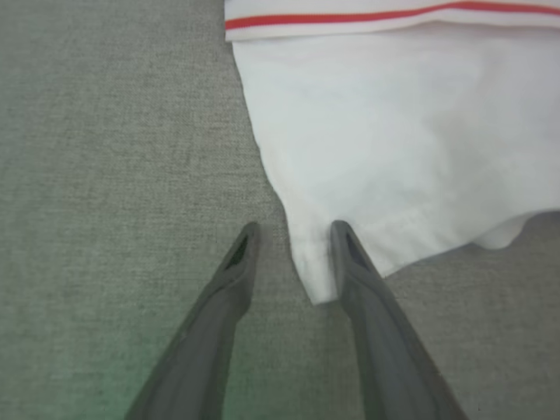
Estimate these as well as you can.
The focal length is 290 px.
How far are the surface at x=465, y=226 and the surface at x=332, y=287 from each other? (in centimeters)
6.3 centimeters
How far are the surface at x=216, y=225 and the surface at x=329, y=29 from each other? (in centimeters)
11.9 centimeters
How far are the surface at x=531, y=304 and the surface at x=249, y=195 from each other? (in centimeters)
11.7 centimeters
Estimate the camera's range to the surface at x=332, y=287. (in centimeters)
9.7 centimeters
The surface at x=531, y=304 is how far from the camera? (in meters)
0.101 meters
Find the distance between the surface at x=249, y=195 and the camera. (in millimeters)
109 millimeters
